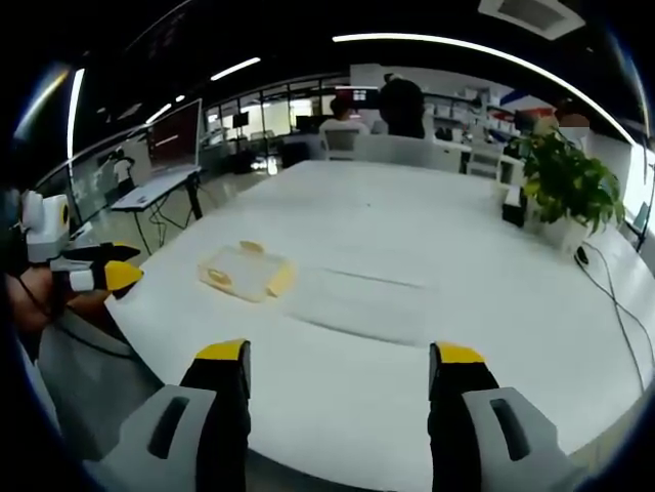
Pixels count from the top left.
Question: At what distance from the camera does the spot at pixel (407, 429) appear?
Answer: About 0.151m.

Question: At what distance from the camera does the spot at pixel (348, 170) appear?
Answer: About 0.946m.

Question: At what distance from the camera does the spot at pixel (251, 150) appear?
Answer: About 4.625m.

